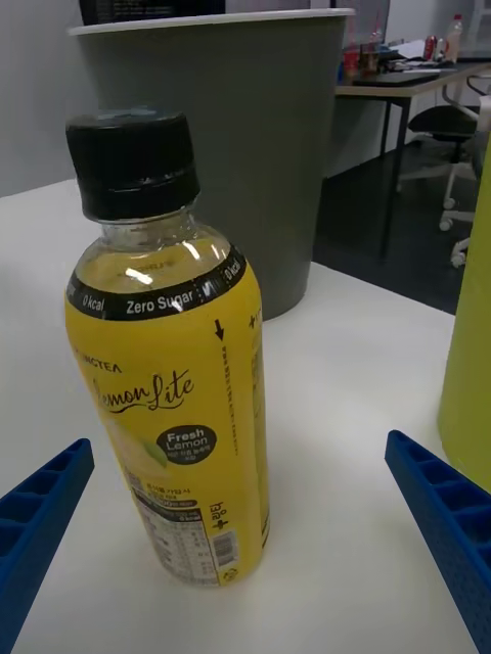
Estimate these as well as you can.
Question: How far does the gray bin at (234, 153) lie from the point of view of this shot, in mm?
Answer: 270

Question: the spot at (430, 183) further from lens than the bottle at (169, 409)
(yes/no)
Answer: yes

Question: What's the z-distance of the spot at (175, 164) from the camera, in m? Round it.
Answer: 0.10

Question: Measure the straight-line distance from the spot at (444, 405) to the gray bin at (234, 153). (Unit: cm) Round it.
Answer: 21

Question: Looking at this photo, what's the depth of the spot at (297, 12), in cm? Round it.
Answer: 23

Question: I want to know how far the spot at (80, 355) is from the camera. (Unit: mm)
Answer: 119

